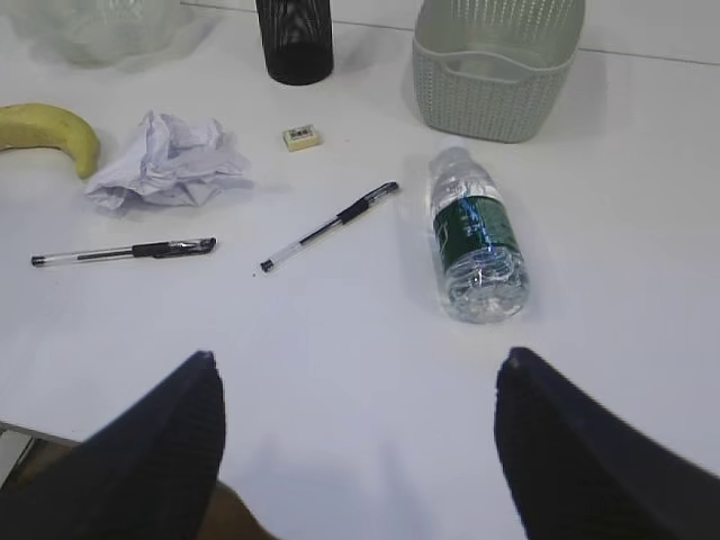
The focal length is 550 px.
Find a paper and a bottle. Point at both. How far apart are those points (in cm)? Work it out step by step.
Paper: pixel (176, 163), depth: about 45.3 cm
Bottle: pixel (484, 264), depth: about 38.4 cm
Offset in the image plane: about 25.1 cm
Depth offset = 45.3 - 38.4 = 6.9 cm
Total distance = sqrt(offset in the image plane^2 + depth offset^2) = sqrt(25.1^2 + 6.9^2) = 26.0 cm
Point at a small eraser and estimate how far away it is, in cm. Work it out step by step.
Position in the image: (304, 137)
Opposite edges: (286, 142), (317, 134)
Size in pixels = sqrt((317 - 286)^2 + (142 - 134)^2) = 32 px
Actual size: about 3.3 cm
Distance = focal length * actual size / size in pixels = 550 * 3.3 / 32 = 56.7 cm
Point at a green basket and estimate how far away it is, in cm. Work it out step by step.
Position in the image: (491, 59)
Opposite edges: (414, 71), (567, 71)
Size in pixels = 567 - 414 = 153 px
Actual size: about 13.7 cm
Distance = focal length * actual size / size in pixels = 550 * 13.7 / 153 = 49.2 cm
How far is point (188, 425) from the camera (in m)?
0.096
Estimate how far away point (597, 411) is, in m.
0.090
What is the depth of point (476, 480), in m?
0.343
